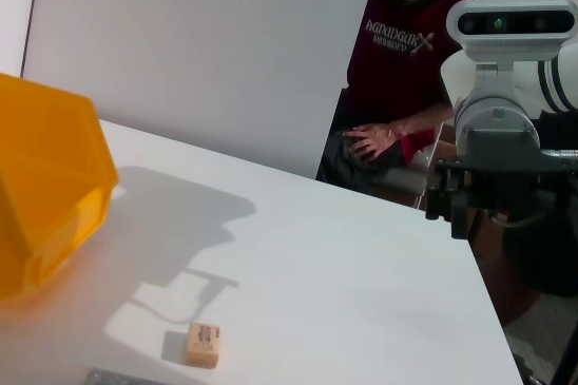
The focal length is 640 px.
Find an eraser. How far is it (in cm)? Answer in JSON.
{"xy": [204, 345], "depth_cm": 44.3}
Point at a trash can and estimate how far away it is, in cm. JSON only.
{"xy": [42, 194], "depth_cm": 52.1}
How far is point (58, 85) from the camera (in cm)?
84.0
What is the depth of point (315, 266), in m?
0.622
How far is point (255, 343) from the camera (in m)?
0.480
